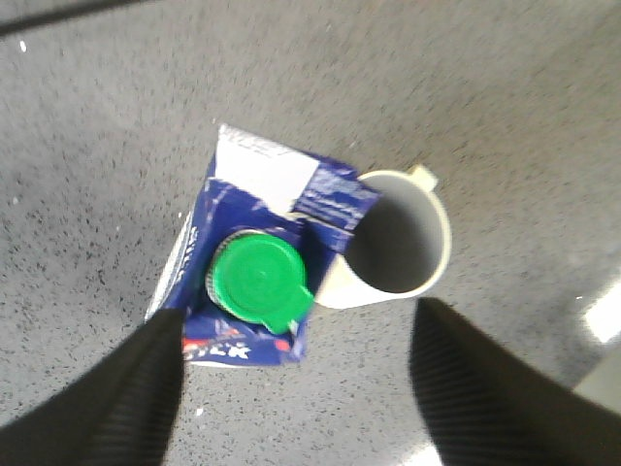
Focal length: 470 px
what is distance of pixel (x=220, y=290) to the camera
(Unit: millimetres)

Roughly 165 millimetres.

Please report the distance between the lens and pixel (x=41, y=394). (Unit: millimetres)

Roughly 310 millimetres.

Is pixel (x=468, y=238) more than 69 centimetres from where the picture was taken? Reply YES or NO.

NO.

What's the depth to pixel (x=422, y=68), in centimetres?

Roughly 47.1 centimetres.

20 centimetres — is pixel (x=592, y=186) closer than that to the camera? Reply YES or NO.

NO.

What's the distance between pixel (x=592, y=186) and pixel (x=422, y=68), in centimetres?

Roughly 21.1 centimetres.

